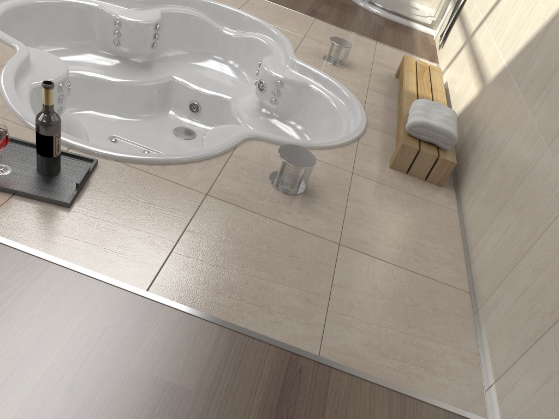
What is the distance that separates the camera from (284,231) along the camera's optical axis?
167cm

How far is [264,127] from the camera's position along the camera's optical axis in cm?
300

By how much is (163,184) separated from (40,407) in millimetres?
841

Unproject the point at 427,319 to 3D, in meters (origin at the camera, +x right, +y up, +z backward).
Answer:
(0.47, -0.35, -1.54)

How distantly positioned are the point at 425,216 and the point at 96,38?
2.24m

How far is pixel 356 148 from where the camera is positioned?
7.51 feet

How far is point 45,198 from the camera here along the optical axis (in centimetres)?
145

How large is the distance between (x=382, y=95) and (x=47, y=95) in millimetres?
2011

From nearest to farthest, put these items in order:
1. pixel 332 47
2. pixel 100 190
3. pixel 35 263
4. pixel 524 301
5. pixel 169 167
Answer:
pixel 35 263, pixel 524 301, pixel 100 190, pixel 169 167, pixel 332 47

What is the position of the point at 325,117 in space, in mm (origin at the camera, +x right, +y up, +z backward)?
(268, 538, -2816)

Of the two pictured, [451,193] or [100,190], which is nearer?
[100,190]

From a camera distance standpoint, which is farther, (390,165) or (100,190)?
(390,165)

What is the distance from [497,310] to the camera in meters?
1.52

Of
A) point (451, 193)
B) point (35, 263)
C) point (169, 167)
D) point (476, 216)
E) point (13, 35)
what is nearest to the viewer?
point (35, 263)

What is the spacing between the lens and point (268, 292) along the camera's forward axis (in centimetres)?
144

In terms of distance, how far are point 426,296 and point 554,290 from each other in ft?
1.41

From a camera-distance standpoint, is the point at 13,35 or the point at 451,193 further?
the point at 13,35

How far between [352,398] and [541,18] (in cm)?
177

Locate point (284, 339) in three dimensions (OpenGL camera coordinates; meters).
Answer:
(0.01, -0.36, -1.32)

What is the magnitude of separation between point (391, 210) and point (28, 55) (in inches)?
65.4

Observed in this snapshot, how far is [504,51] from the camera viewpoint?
2.34m

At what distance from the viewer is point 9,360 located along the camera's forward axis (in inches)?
42.1

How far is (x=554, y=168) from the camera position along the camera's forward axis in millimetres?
1493
